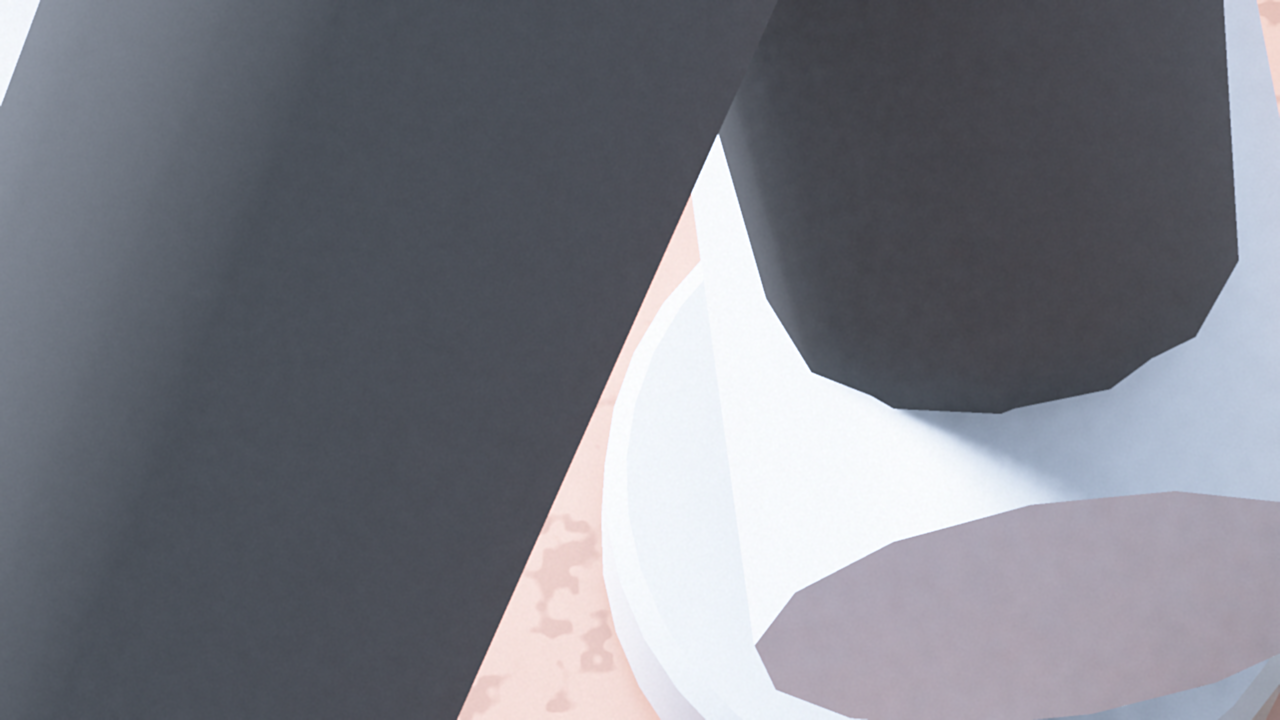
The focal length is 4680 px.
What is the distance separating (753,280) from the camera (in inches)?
32.43

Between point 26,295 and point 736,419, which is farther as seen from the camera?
point 736,419

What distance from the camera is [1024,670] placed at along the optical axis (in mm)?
850

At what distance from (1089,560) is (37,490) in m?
0.281

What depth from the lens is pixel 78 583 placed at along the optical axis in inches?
22.37

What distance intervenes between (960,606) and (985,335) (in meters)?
0.078

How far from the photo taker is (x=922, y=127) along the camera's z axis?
68.6cm

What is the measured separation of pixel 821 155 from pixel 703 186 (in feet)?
0.480

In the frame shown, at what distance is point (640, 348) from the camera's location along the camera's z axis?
934mm

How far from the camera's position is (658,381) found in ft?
3.045

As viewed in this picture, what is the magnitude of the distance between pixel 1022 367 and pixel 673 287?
8.44 inches

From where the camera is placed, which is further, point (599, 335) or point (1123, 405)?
point (1123, 405)

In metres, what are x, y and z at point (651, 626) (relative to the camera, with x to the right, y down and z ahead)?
(0.002, 0.052, 0.909)

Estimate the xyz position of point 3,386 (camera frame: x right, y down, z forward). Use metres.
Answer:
(-0.077, 0.003, 0.569)

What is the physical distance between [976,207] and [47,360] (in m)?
0.193

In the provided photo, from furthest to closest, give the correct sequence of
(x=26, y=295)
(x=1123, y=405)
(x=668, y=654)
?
(x=668, y=654) → (x=1123, y=405) → (x=26, y=295)

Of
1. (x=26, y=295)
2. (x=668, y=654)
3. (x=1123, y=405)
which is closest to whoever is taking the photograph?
(x=26, y=295)

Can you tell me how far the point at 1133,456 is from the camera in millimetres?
781

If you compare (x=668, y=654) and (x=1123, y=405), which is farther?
(x=668, y=654)

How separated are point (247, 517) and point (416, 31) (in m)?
0.066

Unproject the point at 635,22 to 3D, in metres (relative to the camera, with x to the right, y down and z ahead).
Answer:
(-0.001, -0.039, 0.541)

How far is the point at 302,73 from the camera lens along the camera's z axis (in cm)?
53.8

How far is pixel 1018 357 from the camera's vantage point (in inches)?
30.12
